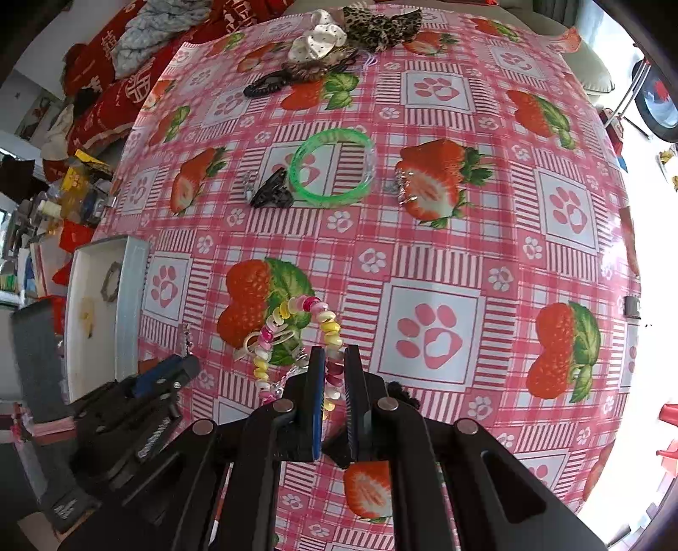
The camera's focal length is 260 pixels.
Relative to the camera, the spot at pixel [376, 463] sits at a depth of sixteen centimetres.
A straight line from the spot at pixel [376, 463] to the black clip at [266, 85] would be forty centimetres long.
Comparing the spot at pixel [301, 509] and the black clip at [266, 85], the smaller distance from the camera belongs to the spot at pixel [301, 509].
The distance from the camera to the spot at pixel [358, 511] is sixteen centimetres.
The spot at pixel [311, 466] appears at a camera distance of eighteen centimetres.
From the lens, the spot at pixel [189, 284] is about twenty-three centimetres away.
Of the spot at pixel [442, 323] and the spot at pixel [231, 179], the lower depth value goes to the spot at pixel [442, 323].
